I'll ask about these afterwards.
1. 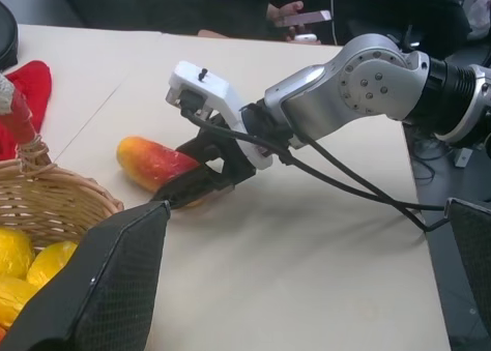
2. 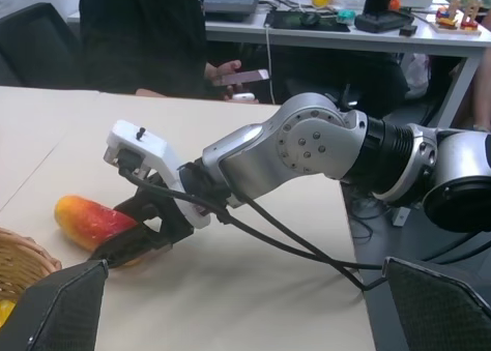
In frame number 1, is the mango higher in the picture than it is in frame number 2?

yes

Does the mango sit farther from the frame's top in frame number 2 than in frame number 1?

yes

